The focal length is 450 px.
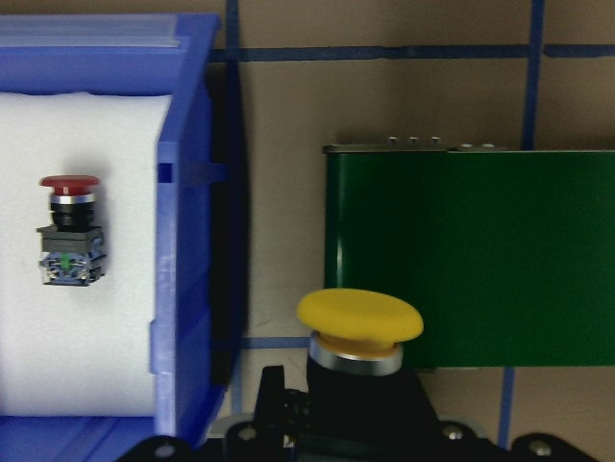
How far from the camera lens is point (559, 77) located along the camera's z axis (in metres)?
0.356

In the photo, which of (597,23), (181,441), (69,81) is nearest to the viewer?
(181,441)

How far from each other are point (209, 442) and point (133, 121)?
278 millimetres

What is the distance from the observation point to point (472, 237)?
305 mm

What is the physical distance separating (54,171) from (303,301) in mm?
283

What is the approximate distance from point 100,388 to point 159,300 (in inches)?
6.93

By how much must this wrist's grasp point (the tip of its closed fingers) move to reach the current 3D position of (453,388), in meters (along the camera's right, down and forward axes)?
(0.114, 0.080, 0.235)

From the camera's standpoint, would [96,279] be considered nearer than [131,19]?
No

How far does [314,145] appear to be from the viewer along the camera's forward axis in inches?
14.34

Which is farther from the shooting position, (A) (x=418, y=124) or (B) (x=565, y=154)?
(A) (x=418, y=124)

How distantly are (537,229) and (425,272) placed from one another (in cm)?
8.2

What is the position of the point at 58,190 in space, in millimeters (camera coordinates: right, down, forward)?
(-177, -30, 312)

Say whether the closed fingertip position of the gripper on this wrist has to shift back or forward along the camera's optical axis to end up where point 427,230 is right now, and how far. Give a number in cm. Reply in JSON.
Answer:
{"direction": "forward", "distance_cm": 14.4}

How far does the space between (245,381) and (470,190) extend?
0.248m

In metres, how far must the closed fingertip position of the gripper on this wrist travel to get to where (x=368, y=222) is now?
0.159

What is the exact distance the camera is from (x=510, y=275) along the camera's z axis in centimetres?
30.9

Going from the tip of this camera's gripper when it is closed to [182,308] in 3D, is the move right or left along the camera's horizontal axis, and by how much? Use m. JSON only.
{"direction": "left", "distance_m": 0.090}

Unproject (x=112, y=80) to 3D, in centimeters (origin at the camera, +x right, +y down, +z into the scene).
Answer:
(-14.1, -10.9, 31.9)

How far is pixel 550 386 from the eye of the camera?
0.394 meters

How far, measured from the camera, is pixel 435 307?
1.023ft

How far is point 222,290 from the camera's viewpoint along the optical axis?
38.2 centimetres

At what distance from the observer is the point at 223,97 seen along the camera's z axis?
0.359 m

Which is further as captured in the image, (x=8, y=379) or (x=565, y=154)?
(x=8, y=379)

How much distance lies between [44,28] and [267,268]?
23.4 centimetres

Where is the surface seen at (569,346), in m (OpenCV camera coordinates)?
(0.183, 0.080, 0.314)

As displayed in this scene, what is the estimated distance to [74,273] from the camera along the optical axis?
1.053 ft

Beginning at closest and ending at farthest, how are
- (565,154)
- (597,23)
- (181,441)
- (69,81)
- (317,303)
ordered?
(181,441) < (317,303) < (565,154) < (69,81) < (597,23)
